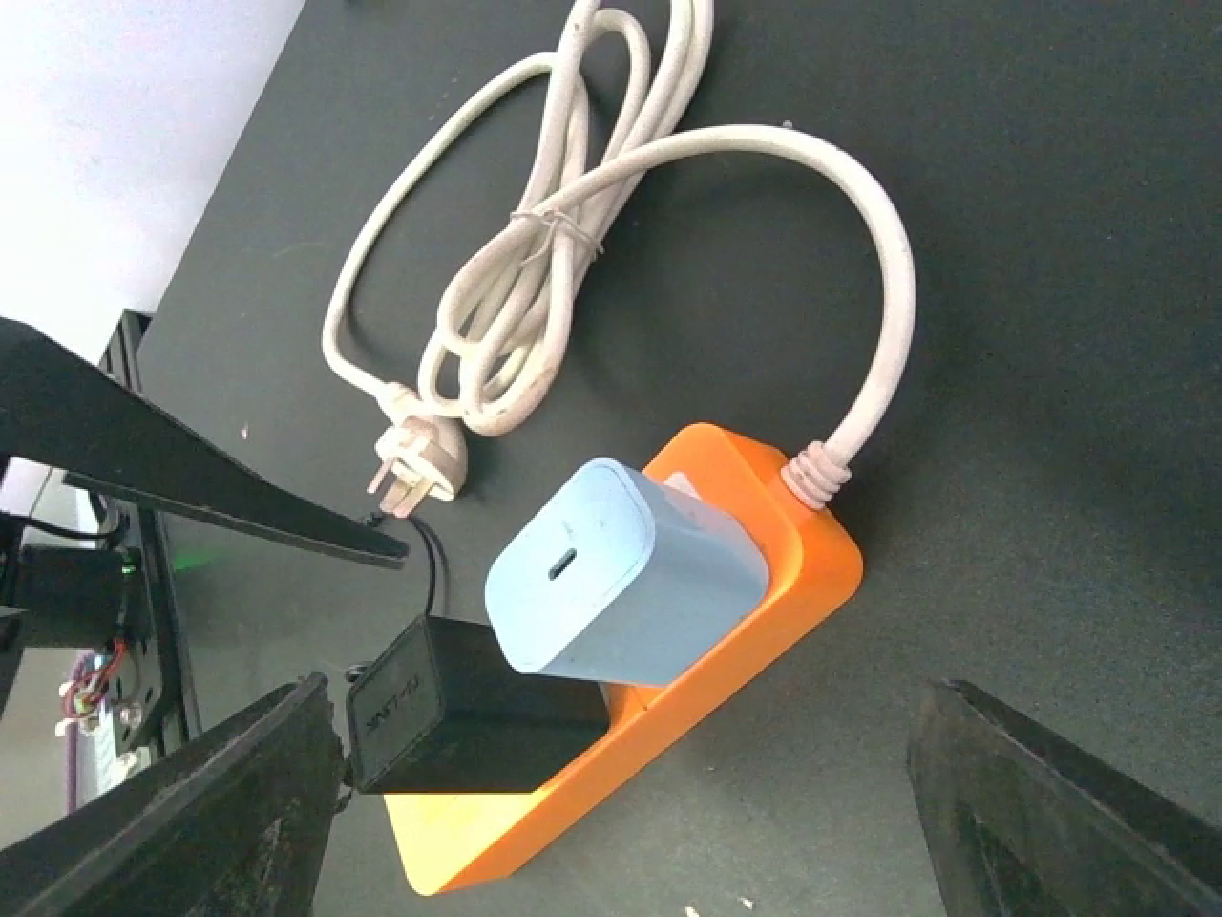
To get to the spot where the black adapter located at (x=443, y=721) is, the light blue plug located at (x=631, y=574) should go, by the camera's axes, 36 millimetres to the left, 32 millimetres down and 17 millimetres forward.
From the orange power strip located at (x=468, y=839), the spot where the light blue plug located at (x=631, y=574) is lies, in the camera's frame, 42 millimetres to the right, 84 millimetres up and 72 millimetres back.
